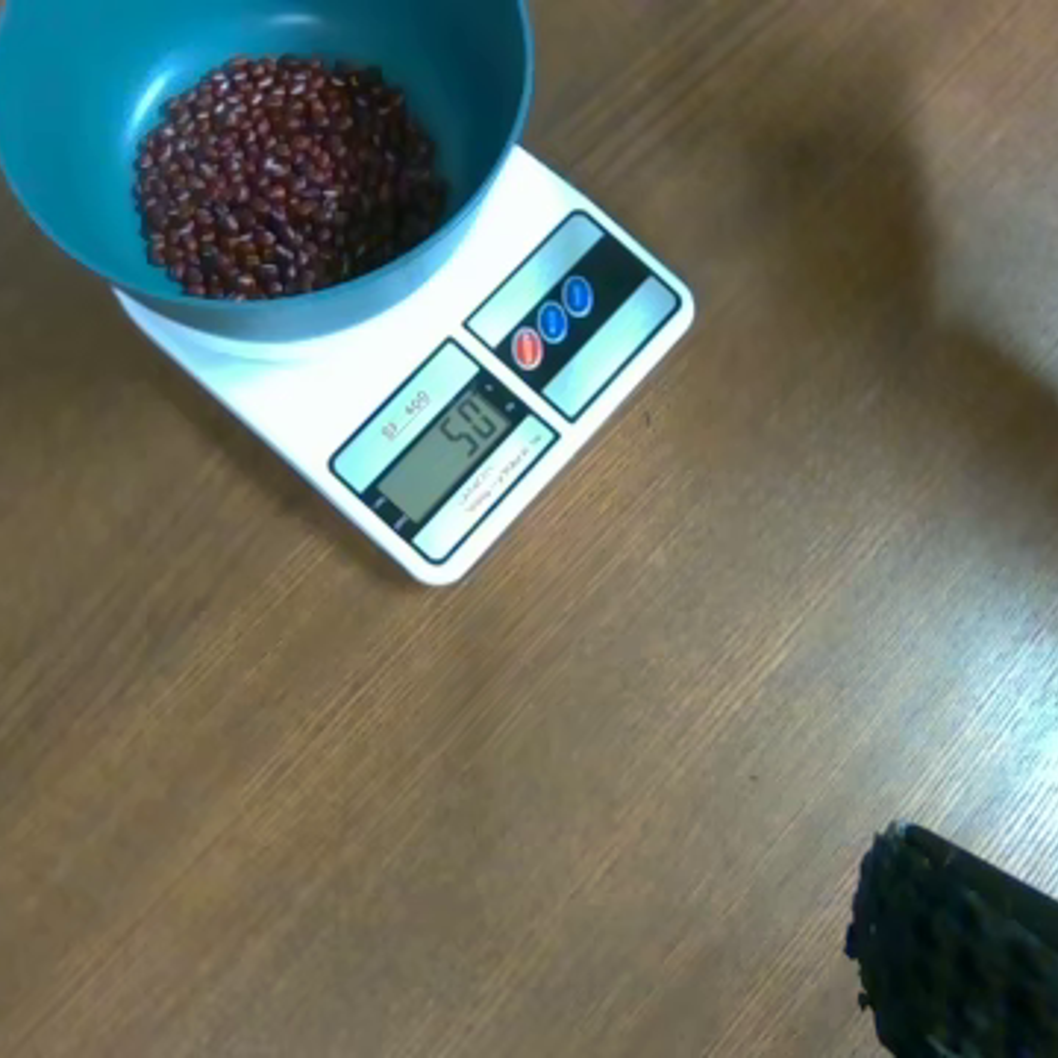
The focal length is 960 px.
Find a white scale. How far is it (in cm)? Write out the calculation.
Pixel: (439, 407)
Edges: (278, 451), (540, 164)
Size in pixels = √((540 - 278)² + (451 - 164)²) = 389 px
Real size ≈ 15.2 cm
Depth = focal length · real size / size in pixels = 960 · 15.2 / 389 = 37.5 cm
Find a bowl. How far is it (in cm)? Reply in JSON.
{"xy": [92, 63], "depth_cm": 33.2}
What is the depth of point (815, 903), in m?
0.324
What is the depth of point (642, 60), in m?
0.411
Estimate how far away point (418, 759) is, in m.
0.338
